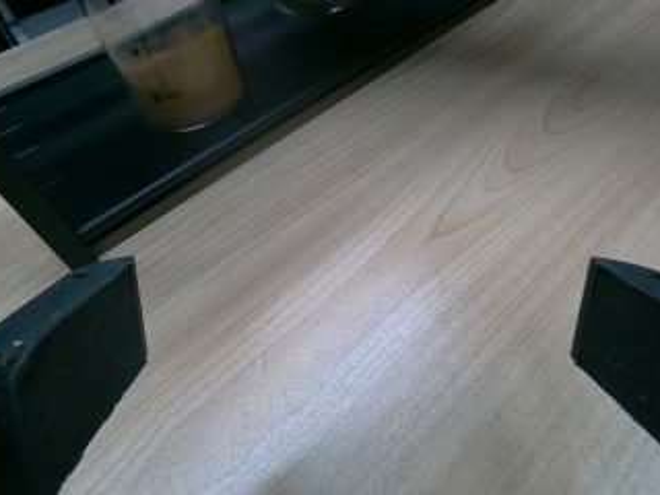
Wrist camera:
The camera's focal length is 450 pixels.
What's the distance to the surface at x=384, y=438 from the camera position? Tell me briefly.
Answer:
9.8cm.
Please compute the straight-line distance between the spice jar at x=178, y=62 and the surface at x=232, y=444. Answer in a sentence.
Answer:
I get 13.9cm.
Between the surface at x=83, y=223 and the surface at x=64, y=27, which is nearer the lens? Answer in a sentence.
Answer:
The surface at x=83, y=223 is closer to the camera.
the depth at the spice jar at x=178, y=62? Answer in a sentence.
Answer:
It's roughly 17.0cm from the lens.
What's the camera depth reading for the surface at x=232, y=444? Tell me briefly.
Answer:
About 10.2cm.
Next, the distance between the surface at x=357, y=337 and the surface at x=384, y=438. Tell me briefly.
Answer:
About 2.7cm apart.
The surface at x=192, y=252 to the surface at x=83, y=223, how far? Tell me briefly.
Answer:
Straight line: 3.8cm.
